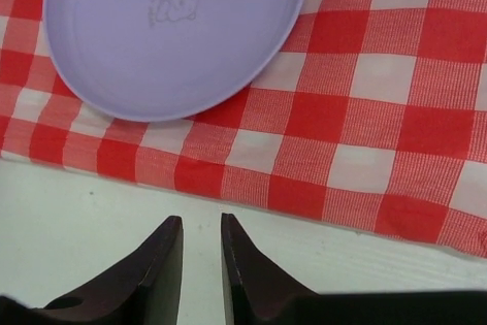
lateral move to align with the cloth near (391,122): Right: 4.1 inches.
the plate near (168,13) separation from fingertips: 8.1 inches.
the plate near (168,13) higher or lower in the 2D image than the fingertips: Higher.
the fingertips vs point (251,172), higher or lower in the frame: Lower.
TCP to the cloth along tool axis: 3.4 inches.
